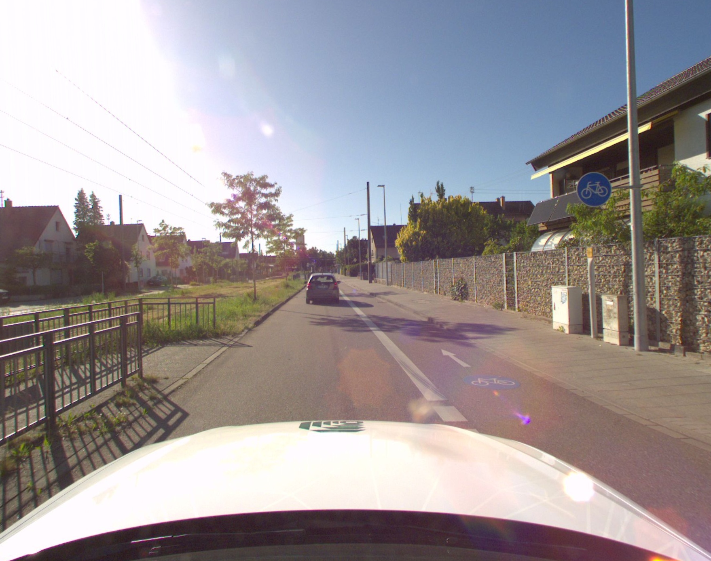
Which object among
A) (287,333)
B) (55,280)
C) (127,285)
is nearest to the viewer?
(287,333)

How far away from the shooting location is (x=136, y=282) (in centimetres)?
4684

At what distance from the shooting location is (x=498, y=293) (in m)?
13.8

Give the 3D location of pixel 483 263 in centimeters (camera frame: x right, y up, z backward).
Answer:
(465, 61, -1492)

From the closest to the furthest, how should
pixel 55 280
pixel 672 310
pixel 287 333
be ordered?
pixel 672 310 < pixel 287 333 < pixel 55 280

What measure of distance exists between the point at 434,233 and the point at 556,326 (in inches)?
885

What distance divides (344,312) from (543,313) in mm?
6983

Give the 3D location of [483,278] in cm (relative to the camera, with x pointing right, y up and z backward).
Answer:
(467, 10, -1497)

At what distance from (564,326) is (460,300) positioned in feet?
25.0

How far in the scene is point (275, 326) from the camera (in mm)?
11383

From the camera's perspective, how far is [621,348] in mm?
7588

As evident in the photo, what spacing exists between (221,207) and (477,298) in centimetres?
1124

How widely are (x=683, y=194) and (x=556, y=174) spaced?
12.2 m

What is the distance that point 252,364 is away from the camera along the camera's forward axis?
6.81 metres

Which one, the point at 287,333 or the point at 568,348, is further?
the point at 287,333

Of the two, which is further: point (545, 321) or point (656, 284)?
point (545, 321)

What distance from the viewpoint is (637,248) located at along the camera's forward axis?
716cm

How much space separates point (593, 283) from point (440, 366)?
412cm

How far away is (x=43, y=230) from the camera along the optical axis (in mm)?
37340

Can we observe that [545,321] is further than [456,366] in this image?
Yes

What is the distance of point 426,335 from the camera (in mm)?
9849

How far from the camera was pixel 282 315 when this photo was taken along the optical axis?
14.4 meters

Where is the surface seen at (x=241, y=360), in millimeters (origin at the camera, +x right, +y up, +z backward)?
(-2099, -1451, -7039)
